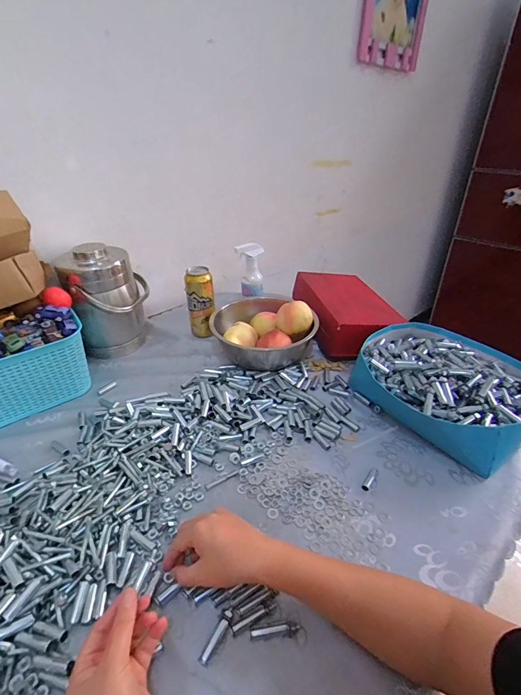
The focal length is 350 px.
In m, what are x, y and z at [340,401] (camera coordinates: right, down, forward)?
(0.155, 0.106, 0.683)

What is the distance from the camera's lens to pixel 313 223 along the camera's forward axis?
4.496 ft

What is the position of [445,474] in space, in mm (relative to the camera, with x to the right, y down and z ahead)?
(292, 200, 553)

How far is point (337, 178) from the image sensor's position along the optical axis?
1.33 metres

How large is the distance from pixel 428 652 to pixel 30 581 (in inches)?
16.74

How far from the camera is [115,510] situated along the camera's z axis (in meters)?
0.48

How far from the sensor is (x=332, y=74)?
114.8 cm

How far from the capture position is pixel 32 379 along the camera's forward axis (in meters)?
0.63

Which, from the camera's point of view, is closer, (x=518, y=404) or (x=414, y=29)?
(x=518, y=404)

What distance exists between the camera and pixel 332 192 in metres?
1.35

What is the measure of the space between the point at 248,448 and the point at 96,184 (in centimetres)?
72.7

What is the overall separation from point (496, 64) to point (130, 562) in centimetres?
212.5

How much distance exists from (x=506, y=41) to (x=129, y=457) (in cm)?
200.2

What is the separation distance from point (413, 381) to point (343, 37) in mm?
1111

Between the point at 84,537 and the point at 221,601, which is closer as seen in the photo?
the point at 221,601

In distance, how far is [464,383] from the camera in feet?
1.93

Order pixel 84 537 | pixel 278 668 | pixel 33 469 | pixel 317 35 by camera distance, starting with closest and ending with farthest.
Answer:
pixel 278 668 → pixel 84 537 → pixel 33 469 → pixel 317 35

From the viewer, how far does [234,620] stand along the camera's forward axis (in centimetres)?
38.7

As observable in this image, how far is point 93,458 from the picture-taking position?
552mm

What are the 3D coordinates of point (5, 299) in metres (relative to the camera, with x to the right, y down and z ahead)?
(-0.450, -0.085, 0.621)

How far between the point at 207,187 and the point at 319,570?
103.0 cm

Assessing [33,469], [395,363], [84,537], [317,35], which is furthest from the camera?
[317,35]

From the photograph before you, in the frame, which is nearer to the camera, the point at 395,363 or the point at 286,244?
the point at 395,363
